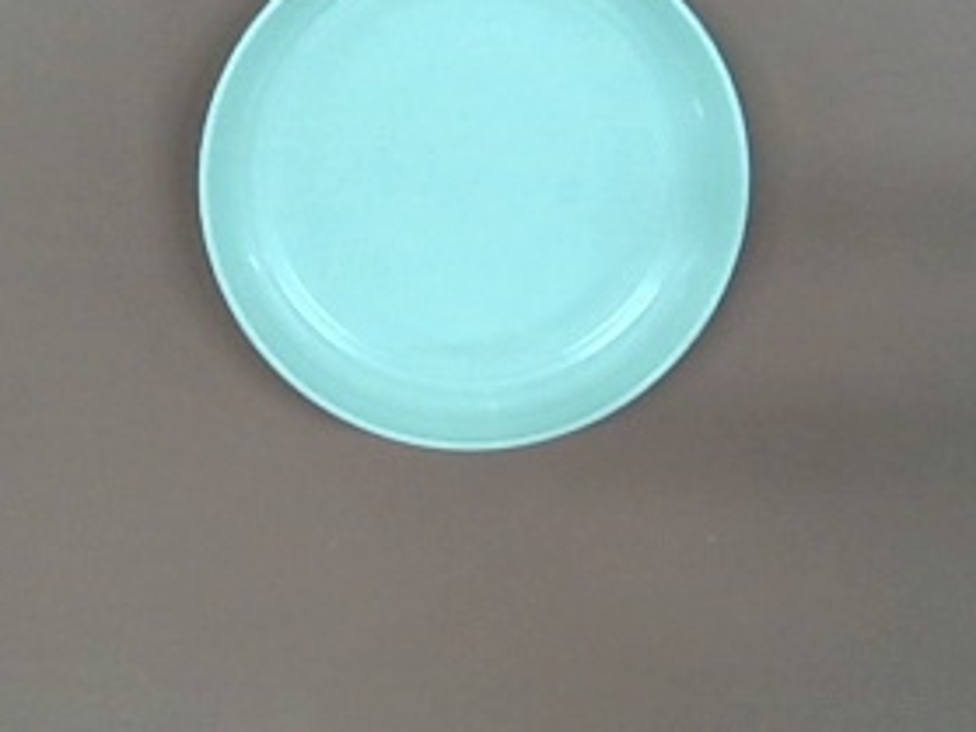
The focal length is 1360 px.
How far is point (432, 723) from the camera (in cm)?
58.6
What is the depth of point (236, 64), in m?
0.473
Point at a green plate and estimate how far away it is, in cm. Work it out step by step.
Location: (474, 180)
Opposite edges: (197, 182), (750, 182)
Apparent size = 750 - 197 = 553 px
True size ≈ 20.0 cm
Distance = focal length * true size / apparent size = 1360 * 20.0 / 553 = 49.2 cm
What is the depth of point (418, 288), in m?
0.523
